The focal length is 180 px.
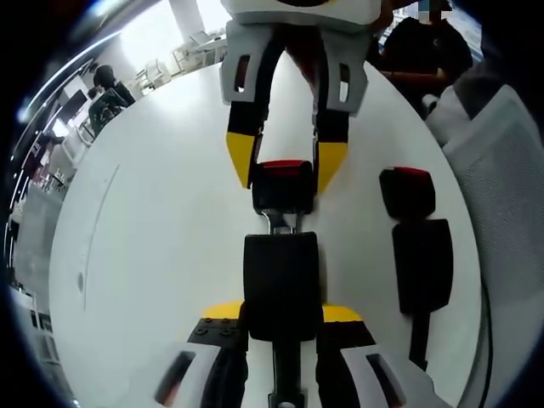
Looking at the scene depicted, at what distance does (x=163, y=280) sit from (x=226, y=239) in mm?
83

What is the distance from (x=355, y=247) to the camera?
139 mm

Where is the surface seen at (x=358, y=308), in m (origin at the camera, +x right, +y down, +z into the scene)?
(0.062, 0.073, 0.120)

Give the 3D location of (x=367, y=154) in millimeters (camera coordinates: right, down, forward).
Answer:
(97, -69, 175)

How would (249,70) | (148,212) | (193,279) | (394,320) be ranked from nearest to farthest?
(249,70), (394,320), (193,279), (148,212)

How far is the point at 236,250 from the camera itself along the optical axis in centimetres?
14.9

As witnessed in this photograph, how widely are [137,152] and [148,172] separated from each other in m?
0.093

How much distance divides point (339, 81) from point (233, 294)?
6.88 inches

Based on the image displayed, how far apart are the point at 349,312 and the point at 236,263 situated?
0.098m

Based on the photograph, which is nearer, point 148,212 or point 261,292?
point 261,292

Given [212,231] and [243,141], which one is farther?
[212,231]

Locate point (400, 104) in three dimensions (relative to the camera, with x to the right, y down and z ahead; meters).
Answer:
(0.210, -0.196, 0.215)

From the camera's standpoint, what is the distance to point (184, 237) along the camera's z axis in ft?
0.524

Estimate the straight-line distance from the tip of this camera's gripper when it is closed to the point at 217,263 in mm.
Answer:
69

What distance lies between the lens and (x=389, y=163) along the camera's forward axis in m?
0.168

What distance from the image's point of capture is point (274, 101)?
0.231m

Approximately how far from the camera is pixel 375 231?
0.465 ft

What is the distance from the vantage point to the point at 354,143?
18.3 centimetres

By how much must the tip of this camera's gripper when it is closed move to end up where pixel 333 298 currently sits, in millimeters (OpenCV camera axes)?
(38, 6, 10)

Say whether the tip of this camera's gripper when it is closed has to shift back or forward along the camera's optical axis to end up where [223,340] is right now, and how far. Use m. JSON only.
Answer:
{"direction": "back", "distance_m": 0.054}

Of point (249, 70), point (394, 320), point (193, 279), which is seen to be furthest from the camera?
point (193, 279)

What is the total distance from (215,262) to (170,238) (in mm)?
62

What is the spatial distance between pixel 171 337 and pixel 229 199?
0.153 metres

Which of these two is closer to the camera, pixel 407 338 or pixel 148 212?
pixel 407 338

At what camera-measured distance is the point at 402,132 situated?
0.611ft

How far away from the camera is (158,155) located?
218 mm

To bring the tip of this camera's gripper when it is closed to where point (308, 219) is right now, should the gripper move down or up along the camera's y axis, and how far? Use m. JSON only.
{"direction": "up", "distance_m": 0.056}
